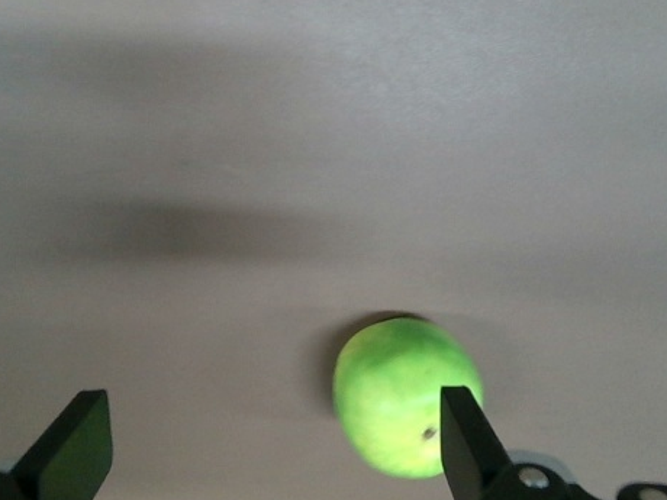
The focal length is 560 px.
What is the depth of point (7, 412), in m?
0.34
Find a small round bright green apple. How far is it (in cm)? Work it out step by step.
Pixel: (393, 365)
Endpoints: (363, 458), (440, 328)
Span in the image = √((440 − 363)² + (458 − 328)²) = 151 px
Physical span ≈ 8.1 cm
Distance from the camera = focal length × physical span ÷ span in the image = 560 × 8.1 ÷ 151 = 30.0 cm
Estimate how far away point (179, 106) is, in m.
0.30
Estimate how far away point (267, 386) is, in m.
0.34
